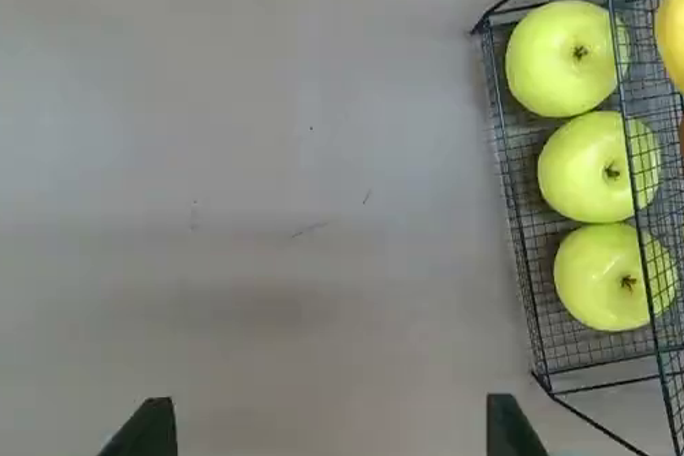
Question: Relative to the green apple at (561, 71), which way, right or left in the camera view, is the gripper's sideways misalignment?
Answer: left

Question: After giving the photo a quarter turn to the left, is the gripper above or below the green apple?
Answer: below

